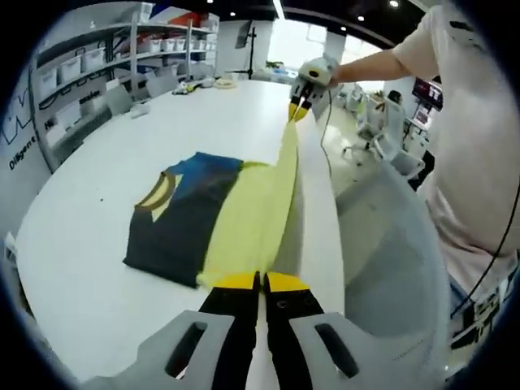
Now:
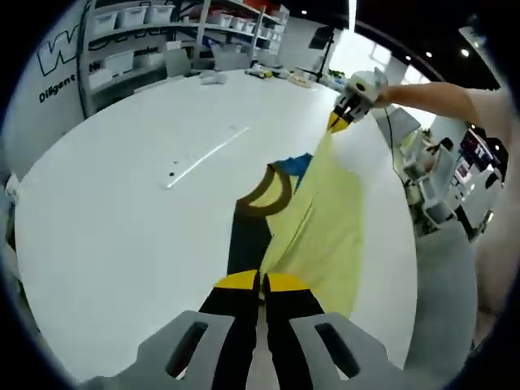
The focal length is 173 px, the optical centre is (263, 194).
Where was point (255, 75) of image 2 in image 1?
[180, 93]
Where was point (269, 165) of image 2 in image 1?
[162, 171]
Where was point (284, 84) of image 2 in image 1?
[210, 93]
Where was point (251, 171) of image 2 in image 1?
[149, 181]
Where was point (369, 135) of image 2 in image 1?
hidden
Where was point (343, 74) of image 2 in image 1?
[281, 63]
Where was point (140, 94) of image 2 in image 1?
[87, 143]
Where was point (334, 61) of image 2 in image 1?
[270, 53]
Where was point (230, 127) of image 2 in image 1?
[142, 152]
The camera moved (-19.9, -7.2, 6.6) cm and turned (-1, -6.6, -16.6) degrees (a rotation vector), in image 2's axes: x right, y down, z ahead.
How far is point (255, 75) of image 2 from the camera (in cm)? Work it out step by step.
In image 1: (180, 93)
Lens distortion: too large to triangulate
Depth by eye ≈ 99.8 cm
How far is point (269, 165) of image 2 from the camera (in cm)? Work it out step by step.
In image 1: (162, 171)
Lens distortion: too large to triangulate
Depth by eye ≈ 35.2 cm
